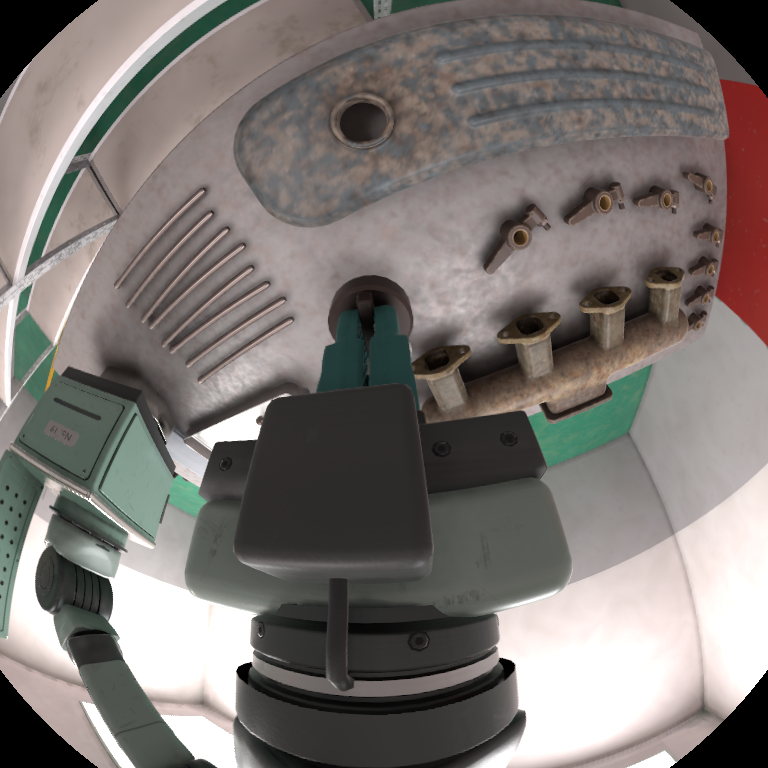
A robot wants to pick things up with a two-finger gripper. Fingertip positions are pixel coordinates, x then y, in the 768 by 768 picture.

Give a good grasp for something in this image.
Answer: [[586, 179], [593, 219]]

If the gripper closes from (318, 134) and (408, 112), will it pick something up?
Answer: Yes

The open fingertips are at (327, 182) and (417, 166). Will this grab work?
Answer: No

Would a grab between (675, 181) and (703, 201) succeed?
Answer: No

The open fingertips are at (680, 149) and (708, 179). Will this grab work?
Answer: No

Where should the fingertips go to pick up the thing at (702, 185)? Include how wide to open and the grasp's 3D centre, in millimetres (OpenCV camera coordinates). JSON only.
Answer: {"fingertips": [[690, 190], [696, 163]], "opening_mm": 45, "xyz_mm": [418, -279, 145]}

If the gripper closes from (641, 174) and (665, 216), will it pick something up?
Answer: Yes

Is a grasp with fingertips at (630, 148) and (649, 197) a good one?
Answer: No

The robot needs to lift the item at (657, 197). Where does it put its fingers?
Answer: [[646, 212], [648, 178]]

